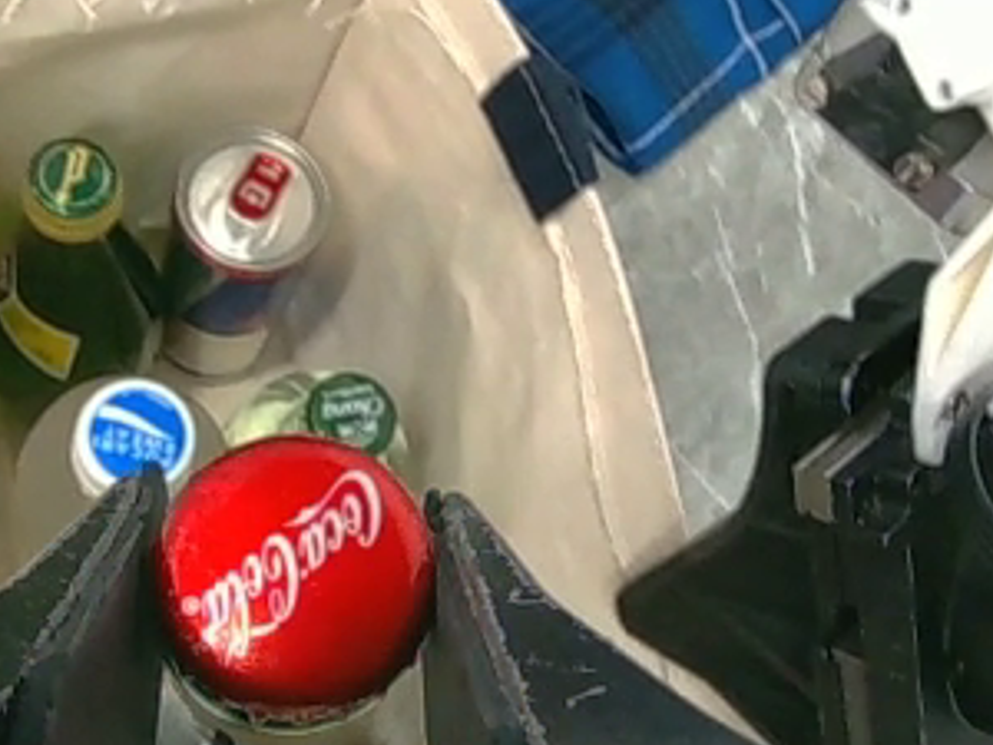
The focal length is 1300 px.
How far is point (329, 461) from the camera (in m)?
0.126
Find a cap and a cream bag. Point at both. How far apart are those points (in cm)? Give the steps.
Cap: pixel (299, 547), depth: about 12.2 cm
Cream bag: pixel (312, 4), depth: about 37.5 cm
Gap across the image: about 12.0 cm
Depth gap = 37.5 - 12.2 = 25.3 cm
Total distance = sqrt(gap across the image^2 + depth gap^2) = sqrt(12.0^2 + 25.3^2) = 28.0 cm
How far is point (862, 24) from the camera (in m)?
0.204
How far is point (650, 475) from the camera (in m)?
0.313
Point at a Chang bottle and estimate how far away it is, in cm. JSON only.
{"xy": [71, 299], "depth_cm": 41.2}
